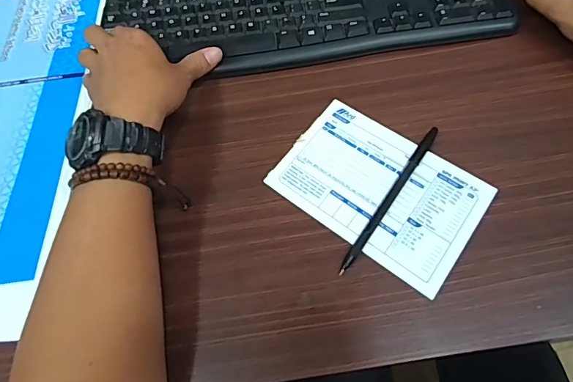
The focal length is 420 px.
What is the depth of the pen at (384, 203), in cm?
34.5
